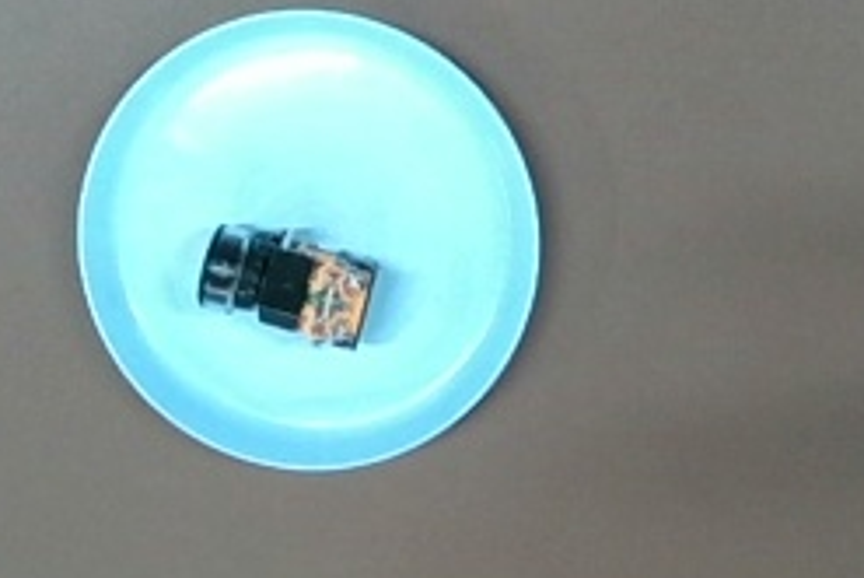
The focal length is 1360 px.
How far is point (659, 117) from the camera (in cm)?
55.4
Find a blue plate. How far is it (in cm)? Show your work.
Location: (445, 152)
Opposite edges: (75, 241), (540, 241)
Size in the image = 540 - 75 = 465 px
Physical size ≈ 18.7 cm
Distance = focal length × physical size / size in the image = 1360 × 18.7 / 465 = 54.7 cm
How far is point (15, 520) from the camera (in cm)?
58.7
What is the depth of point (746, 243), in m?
0.563
